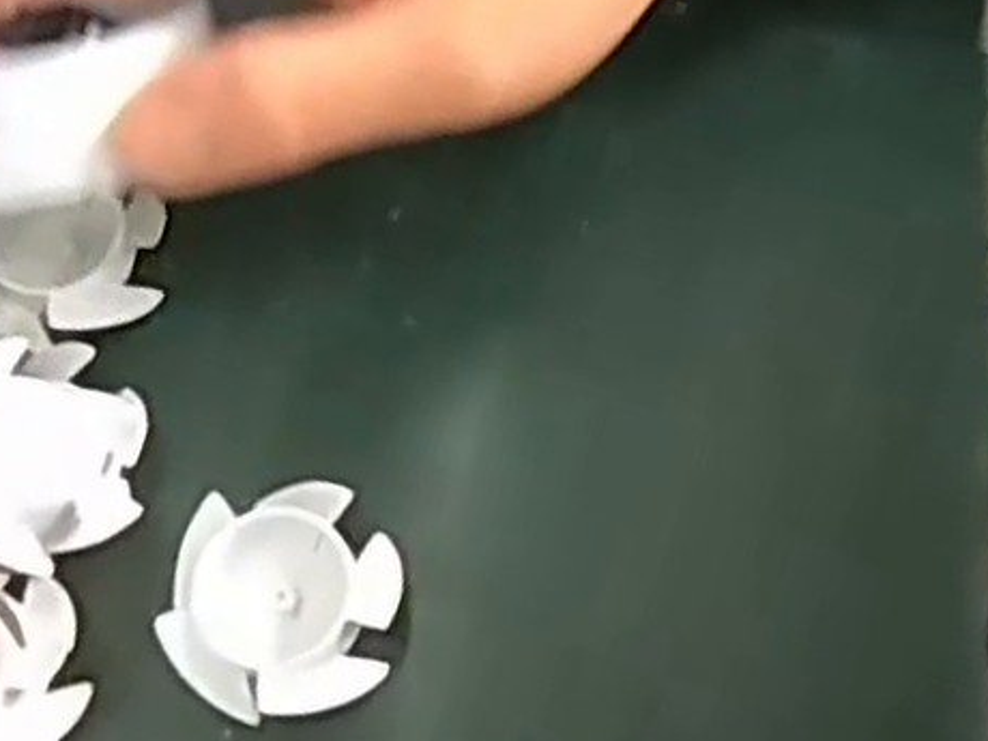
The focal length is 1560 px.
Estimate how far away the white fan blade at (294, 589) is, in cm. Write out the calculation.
Endpoints: (156, 619), (398, 618)
Real size ≈ 4.2 cm
Apparent size = sqrt((398 - 156)^2 + (619 - 618)^2) = 242 px
Distance = focal length * real size / apparent size = 1560 * 4.2 / 242 = 27.1 cm
